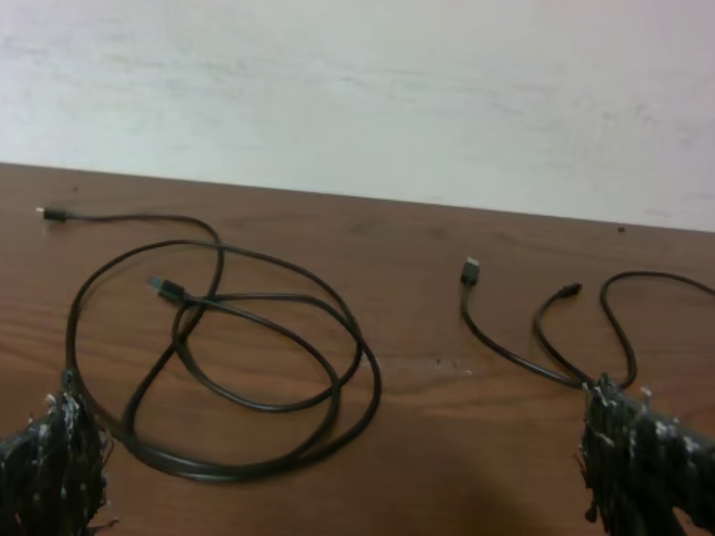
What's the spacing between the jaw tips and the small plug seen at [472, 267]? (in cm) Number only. 40.4
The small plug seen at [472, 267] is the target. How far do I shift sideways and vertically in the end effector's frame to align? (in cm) right by 13.4, down by 12.7
